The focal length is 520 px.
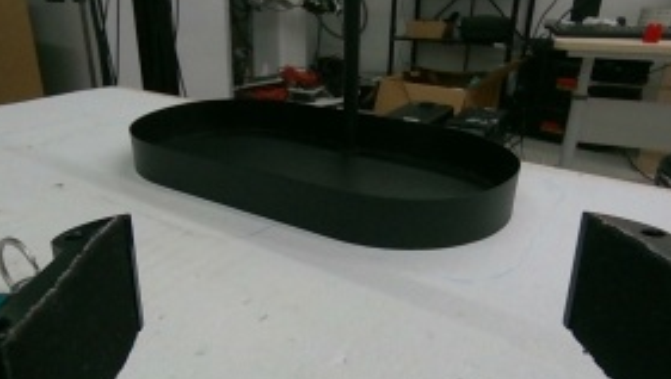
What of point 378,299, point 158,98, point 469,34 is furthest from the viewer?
point 469,34

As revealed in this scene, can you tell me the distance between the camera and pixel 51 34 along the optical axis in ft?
7.253

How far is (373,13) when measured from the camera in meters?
3.340

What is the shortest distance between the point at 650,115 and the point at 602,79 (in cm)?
85.8

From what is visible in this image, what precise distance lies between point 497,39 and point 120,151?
8.924ft

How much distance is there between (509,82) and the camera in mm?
2695

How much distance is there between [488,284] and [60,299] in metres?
0.213

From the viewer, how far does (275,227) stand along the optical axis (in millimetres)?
300

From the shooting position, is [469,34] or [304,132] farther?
[469,34]

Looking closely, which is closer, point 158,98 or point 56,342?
point 56,342

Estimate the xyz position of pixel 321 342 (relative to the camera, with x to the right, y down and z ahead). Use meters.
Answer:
(-0.006, 0.061, 0.204)

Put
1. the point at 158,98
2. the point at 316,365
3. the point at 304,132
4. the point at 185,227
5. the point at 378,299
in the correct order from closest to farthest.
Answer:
the point at 316,365 < the point at 378,299 < the point at 185,227 < the point at 304,132 < the point at 158,98

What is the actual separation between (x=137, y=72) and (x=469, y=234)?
155.6cm

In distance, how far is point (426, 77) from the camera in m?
2.622

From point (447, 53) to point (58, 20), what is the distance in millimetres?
2105

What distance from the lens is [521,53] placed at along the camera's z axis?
280.4cm

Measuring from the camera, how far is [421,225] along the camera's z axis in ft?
0.900

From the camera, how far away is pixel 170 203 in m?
0.329

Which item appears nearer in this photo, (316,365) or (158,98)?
(316,365)

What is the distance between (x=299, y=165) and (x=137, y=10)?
1.187 meters

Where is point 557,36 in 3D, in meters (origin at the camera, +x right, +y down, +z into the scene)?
(0.568, -0.391, 1.402)

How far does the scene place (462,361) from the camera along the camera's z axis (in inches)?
7.71

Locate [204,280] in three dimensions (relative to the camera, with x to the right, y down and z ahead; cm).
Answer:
(-6.3, 4.4, 24.4)
